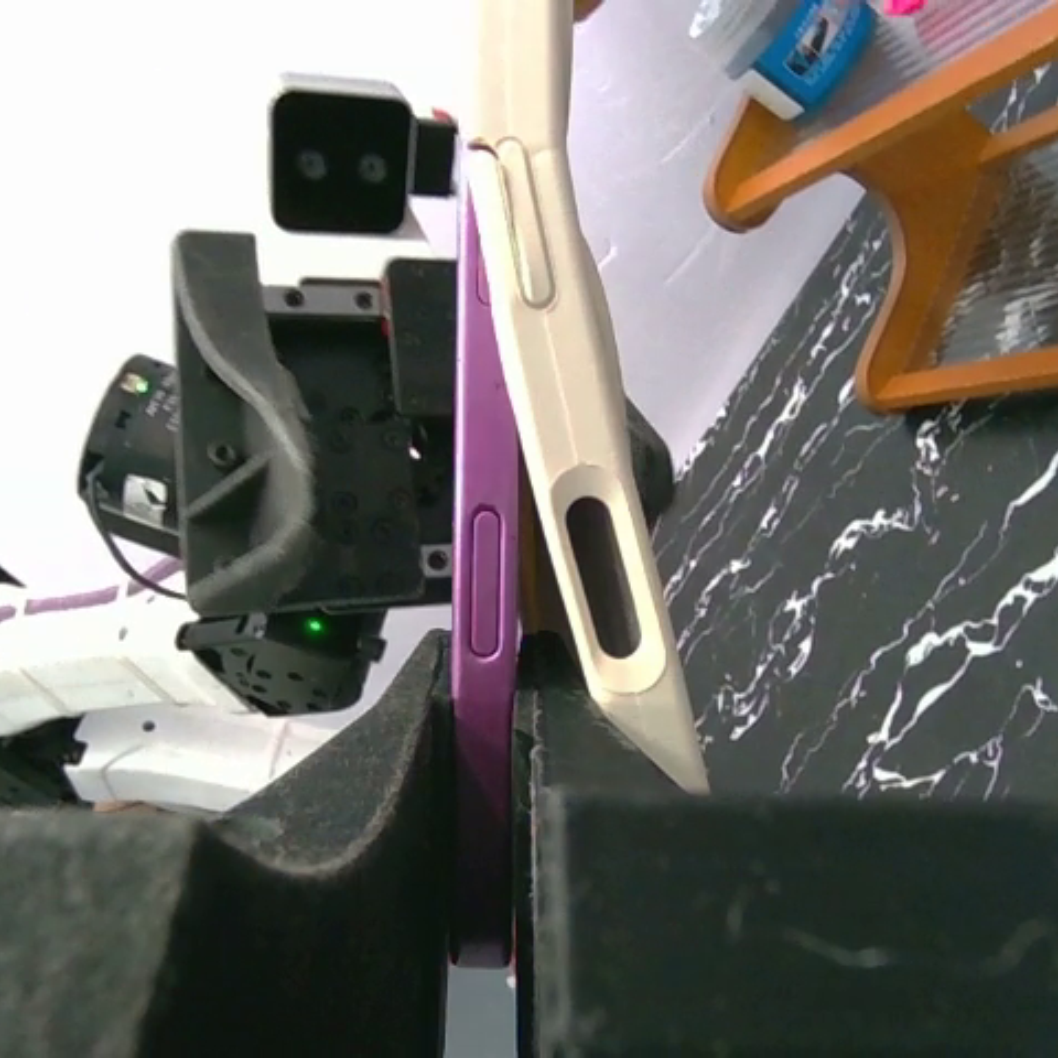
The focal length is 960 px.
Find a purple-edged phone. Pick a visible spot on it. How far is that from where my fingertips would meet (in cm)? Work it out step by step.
Where the fingertips would meet: pixel (491, 652), depth ~ 14.9 cm
Purple-edged phone: pixel (483, 640), depth ~ 11.1 cm
Ahead = object depth - fingertip depth = 11.1 - 14.9 = -3.8 cm
Right of the fingertips ~ 0.1 cm
Down from the fingertips ~ -0.6 cm
Total distance = sqrt(ahead**2 + right**2 + down**2) = sqrt((-3.8)**2 + 0.1**2 + (-0.6)**2) = 3.8 cm
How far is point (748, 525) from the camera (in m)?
0.66
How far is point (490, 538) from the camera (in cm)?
11.1
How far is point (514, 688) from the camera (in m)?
0.11
